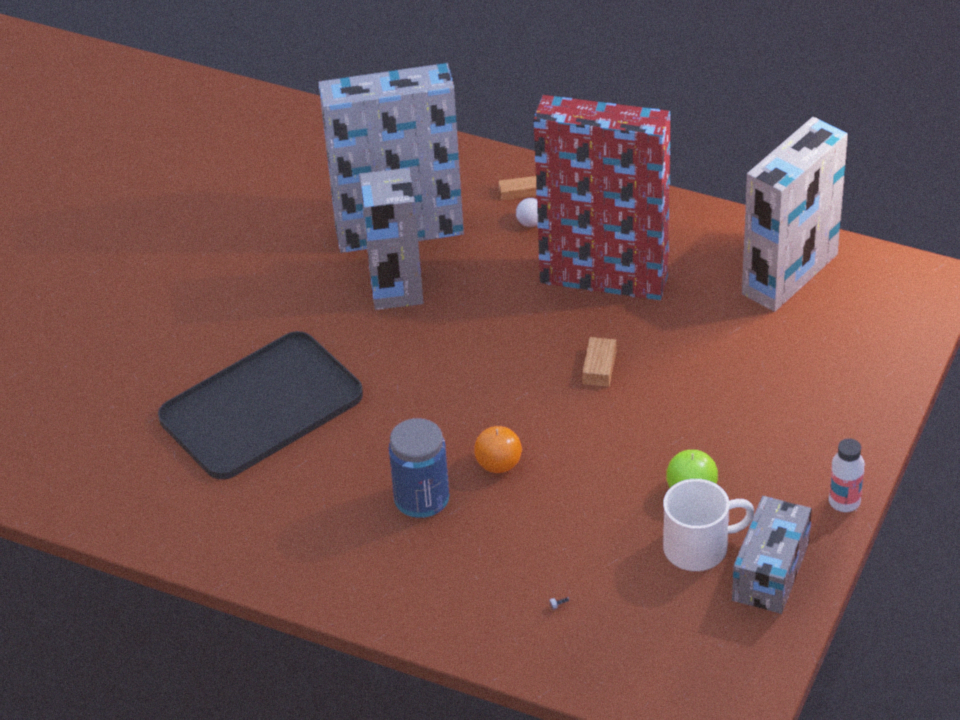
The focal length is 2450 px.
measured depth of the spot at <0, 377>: 352cm.
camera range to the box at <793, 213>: 344cm.
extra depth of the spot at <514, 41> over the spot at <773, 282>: 186cm.
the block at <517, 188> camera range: 373cm.
